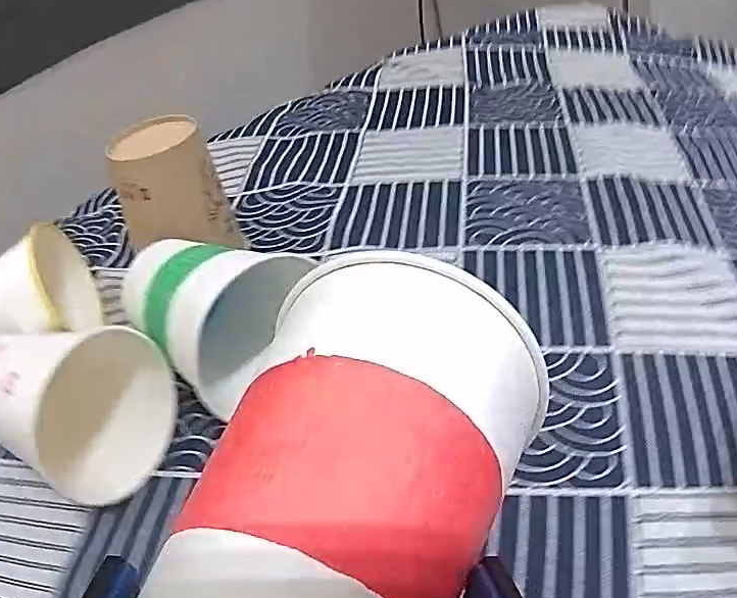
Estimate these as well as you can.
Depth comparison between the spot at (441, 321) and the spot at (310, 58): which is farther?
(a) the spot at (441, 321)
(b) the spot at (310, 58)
b
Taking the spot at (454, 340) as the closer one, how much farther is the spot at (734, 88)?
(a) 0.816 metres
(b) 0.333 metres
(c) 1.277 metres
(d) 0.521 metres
b
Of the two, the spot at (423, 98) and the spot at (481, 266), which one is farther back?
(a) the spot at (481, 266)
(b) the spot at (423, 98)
b
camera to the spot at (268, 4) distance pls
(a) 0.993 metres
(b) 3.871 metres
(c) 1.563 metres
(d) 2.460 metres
a
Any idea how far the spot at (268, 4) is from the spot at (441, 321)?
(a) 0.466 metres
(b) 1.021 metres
b
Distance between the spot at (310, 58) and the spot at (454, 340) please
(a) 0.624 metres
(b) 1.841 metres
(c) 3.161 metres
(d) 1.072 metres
d
